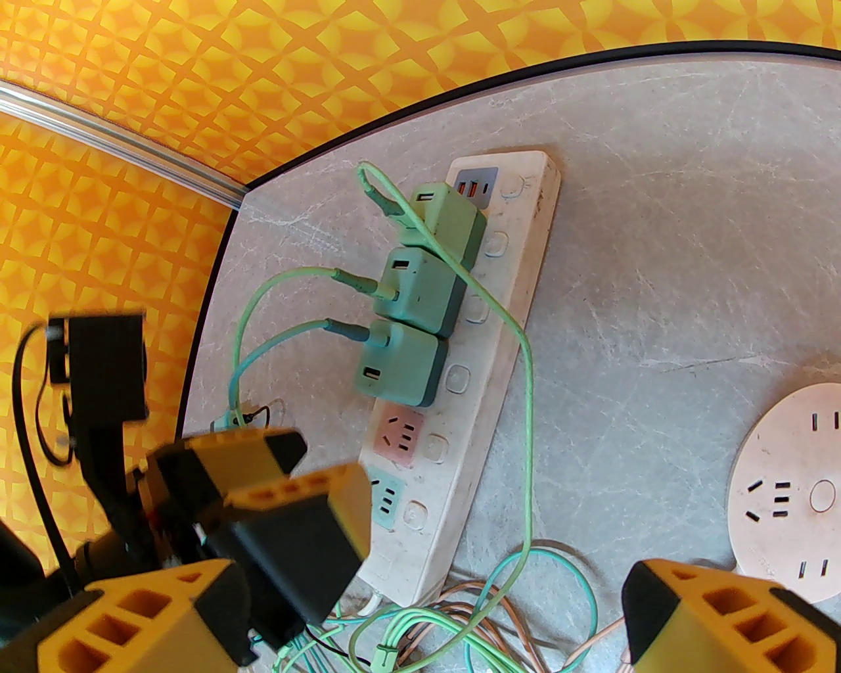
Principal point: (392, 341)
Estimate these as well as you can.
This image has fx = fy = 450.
(1) Please report the offset of the plug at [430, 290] from the fingertips as a signed x, y, z triple in inches along the camera axes x right, y down, z forward.
Solution: (0.1, -3.4, 5.8)
